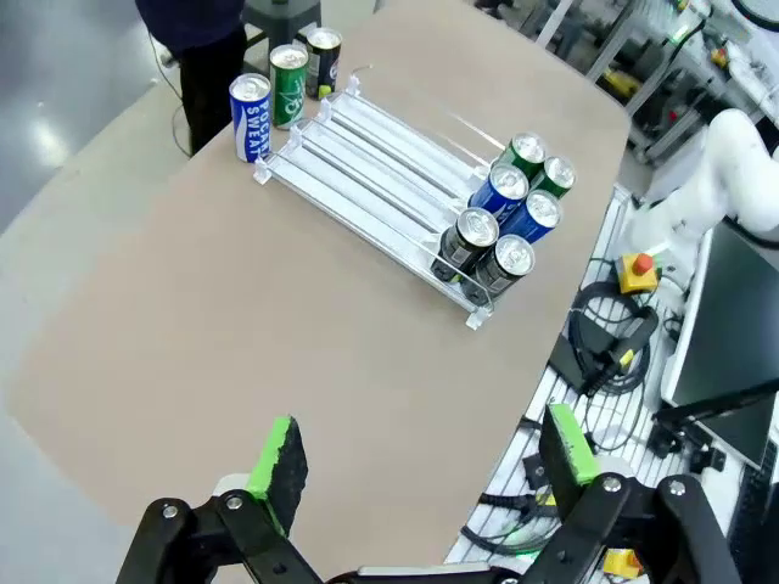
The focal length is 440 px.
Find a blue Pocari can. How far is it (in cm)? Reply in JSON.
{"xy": [502, 194], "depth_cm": 50.6}
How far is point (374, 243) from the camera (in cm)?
60.0
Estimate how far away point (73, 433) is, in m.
0.432
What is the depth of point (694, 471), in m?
0.727
